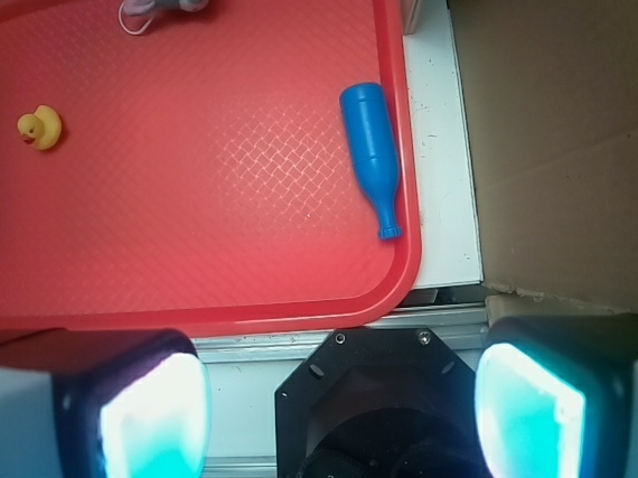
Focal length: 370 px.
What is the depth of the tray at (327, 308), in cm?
29.8
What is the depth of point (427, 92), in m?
0.298
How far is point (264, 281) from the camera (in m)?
0.285
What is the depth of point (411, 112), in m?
0.296
